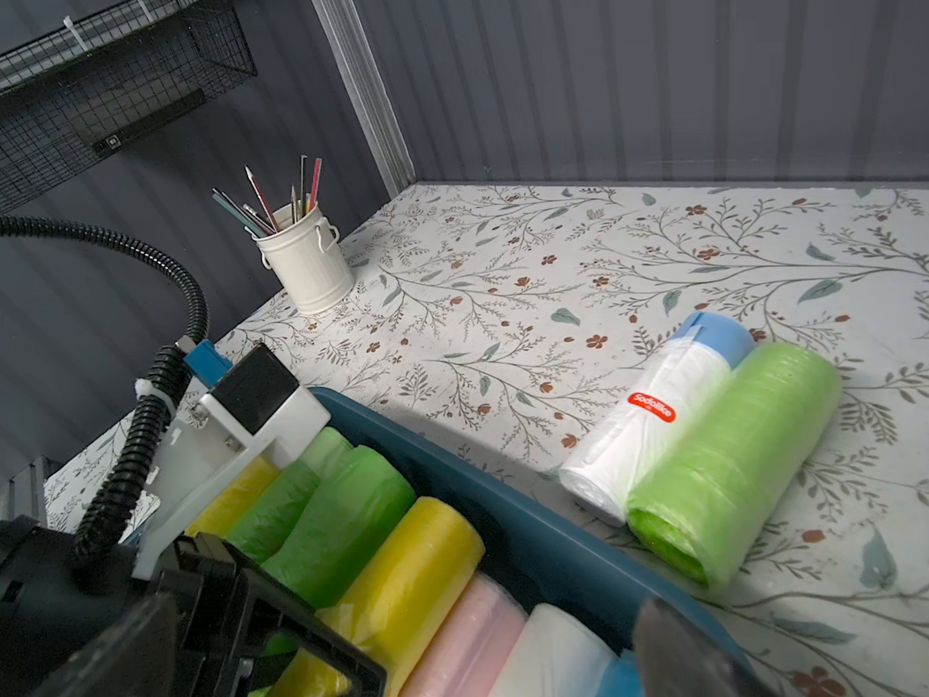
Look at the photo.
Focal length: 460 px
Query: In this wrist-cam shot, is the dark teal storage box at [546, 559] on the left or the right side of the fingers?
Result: right
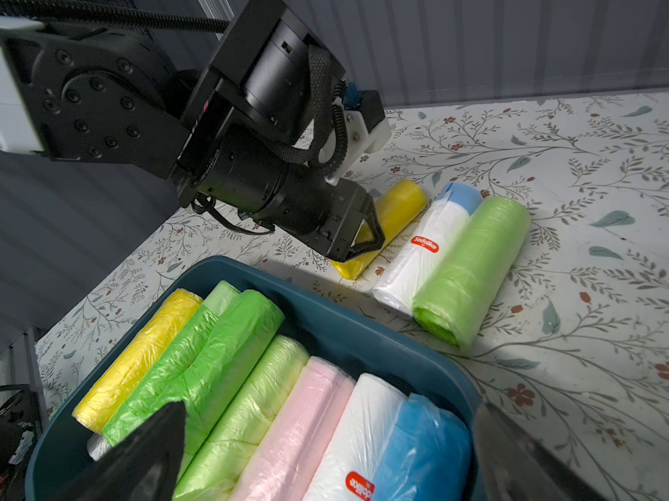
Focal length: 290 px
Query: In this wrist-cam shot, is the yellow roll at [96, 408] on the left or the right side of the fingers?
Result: left
